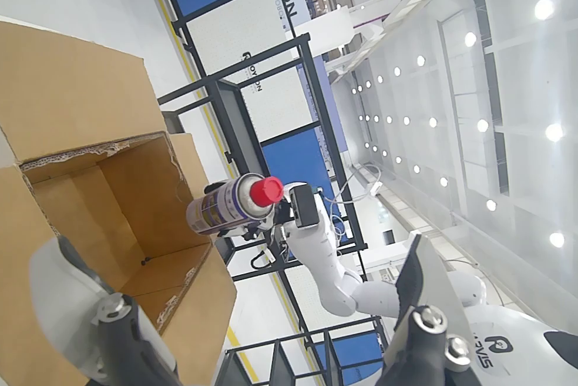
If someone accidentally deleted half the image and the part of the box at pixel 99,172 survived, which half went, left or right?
Right.
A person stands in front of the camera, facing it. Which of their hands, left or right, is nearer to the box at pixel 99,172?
Right.
